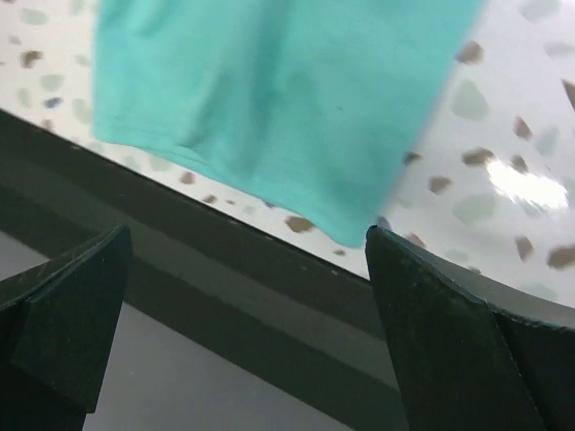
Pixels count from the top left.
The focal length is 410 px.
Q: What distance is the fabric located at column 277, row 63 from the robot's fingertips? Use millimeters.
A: ~112 mm
